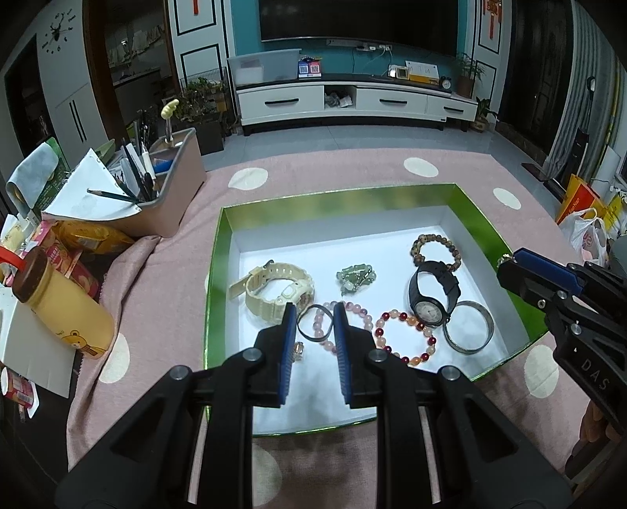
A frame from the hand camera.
So how much further back is the point at (x=370, y=152) than the point at (x=306, y=255), then? Round it. -> 17 cm.
Along the viewing direction, how far away is the point at (x=211, y=192)? Round it. -> Around 38 cm.
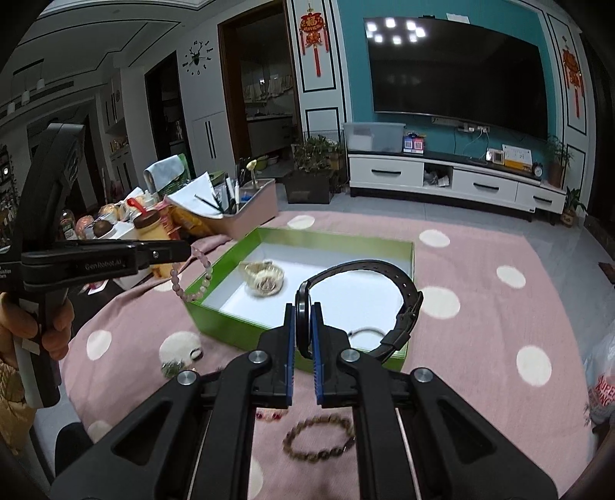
So how much further back is the point at (x=261, y=48) than the point at (x=459, y=367), then? Round it. -> 279 cm.
Along the viewing direction, how far away is the point at (x=242, y=157)? Round it. -> Around 266 cm.
